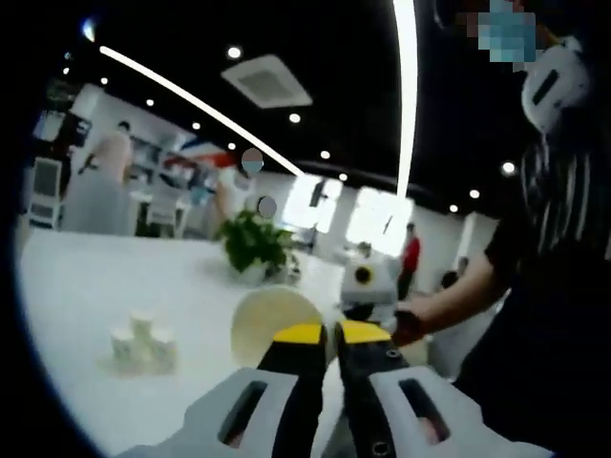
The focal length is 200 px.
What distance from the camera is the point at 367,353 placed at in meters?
0.080

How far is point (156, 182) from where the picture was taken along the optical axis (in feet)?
11.080

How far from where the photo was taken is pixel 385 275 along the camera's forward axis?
273 millimetres

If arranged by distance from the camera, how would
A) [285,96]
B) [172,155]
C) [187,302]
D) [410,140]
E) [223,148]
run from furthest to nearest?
1. [223,148]
2. [172,155]
3. [410,140]
4. [285,96]
5. [187,302]

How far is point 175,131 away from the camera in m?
3.517

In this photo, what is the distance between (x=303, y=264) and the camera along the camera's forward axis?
5.355ft

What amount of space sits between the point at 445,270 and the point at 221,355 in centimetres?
547.3

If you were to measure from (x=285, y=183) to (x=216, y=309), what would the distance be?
19.203ft

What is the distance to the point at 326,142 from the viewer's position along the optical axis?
13.480ft

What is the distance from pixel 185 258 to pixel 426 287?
5265mm

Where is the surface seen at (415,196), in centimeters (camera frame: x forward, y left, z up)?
(513.3, -243.3, 105.0)

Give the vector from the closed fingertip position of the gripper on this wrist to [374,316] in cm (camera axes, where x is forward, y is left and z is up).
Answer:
(11.9, -6.4, -5.5)

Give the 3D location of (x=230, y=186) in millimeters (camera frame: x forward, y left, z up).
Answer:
(1547, 811, 404)

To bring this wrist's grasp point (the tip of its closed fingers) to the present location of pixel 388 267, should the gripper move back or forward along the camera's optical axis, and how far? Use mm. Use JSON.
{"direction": "forward", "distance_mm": 158}

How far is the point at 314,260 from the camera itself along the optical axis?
2.009m

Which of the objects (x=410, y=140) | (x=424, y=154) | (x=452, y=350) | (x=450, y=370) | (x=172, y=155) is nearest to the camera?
(x=450, y=370)

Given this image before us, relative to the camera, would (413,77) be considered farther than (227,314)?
Yes

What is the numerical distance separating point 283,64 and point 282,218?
185.46 inches

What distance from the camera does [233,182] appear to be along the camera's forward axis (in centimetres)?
156.9

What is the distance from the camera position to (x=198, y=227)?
2.623m

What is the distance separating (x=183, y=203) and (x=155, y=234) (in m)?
0.643

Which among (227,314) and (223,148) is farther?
(223,148)

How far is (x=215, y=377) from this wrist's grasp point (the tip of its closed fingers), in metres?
0.364

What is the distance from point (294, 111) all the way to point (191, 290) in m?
3.742

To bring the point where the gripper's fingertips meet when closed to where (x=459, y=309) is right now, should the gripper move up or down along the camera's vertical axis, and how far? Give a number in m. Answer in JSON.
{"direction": "down", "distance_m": 0.087}

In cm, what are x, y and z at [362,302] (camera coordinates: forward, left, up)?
(27.0, -4.9, -9.5)

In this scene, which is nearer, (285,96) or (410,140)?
(285,96)
